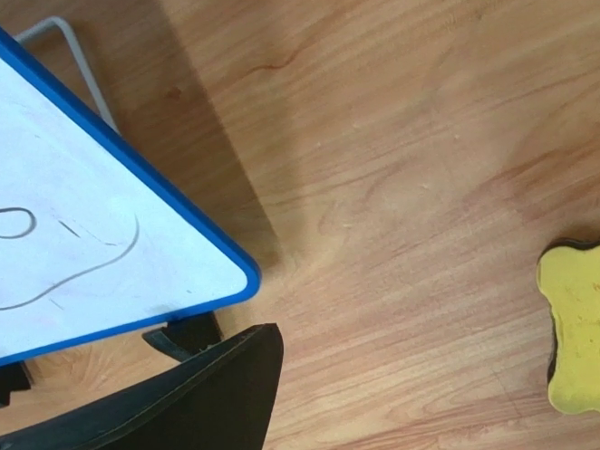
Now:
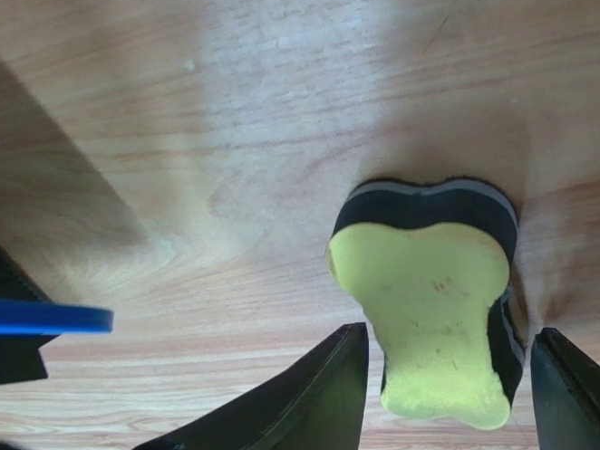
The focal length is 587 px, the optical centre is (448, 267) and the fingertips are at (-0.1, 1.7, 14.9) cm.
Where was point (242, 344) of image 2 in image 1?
[325, 342]
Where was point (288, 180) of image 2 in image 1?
[358, 202]
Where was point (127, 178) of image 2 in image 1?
[279, 217]
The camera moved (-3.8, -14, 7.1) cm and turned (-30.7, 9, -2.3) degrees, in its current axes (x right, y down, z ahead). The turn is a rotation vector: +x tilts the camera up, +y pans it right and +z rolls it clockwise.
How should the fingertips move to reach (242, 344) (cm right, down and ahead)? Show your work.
Match in image 1: (325, 342)
Lens distortion: small
Without the rotation = (325, 342) rotated by (30.7, -9, 2.3) degrees = (211, -1)
Disparity in y = -1 - 344 = -345 px
Pixels from centre = -1 - 267 = -268 px
Depth = (focal length × move down - pixels from centre × move ahead) / disparity = (587 × (-14) - (-268) × 7.1) / (-345) = (-8218 - (-1902.8)) / (-345) = -6315.2 / (-345) = 18.3 cm
Right of the camera = (x - centre x) × depth / focal length = (242 - 448) × 18.3 / 587 = -6.4 cm
Down from the camera = (y - centre y) × depth / focal length = (344 - 267) × 18.3 / 587 = 2.4 cm
Offset = (right, down, depth) - fingertips = (-6.4, 2.4, 18.3) - (-0.1, 1.7, 14.9) = (-6.3, 0.7, 3.4) cm
Between the fingers? no
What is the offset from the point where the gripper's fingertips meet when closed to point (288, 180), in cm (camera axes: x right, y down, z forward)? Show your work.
Match in image 1: (358, 202)
Lens distortion: small
Without the rotation = (358, 202) rotated by (30.7, -9, 2.3) degrees = (233, -196)
Disparity in y = -196 - 180 = -376 px
Pixels from centre = -196 - 267 = -463 px
Depth = (focal length × move down - pixels from centre × move ahead) / disparity = (587 × (-14) - (-463) × 7.1) / (-376) = (-8218 - (-3287.3)) / (-376) = -4930.7 / (-376) = 13.1 cm
Right of the camera = (x - centre x) × depth / focal length = (288 - 448) × 13.1 / 587 = -3.6 cm
Down from the camera = (y - centre y) × depth / focal length = (180 - 267) × 13.1 / 587 = -1.9 cm
Offset = (right, down, depth) - fingertips = (-3.6, -1.9, 13.1) - (-0.1, 1.7, 14.9) = (-3.5, -3.6, -1.8) cm
Between the fingers? no
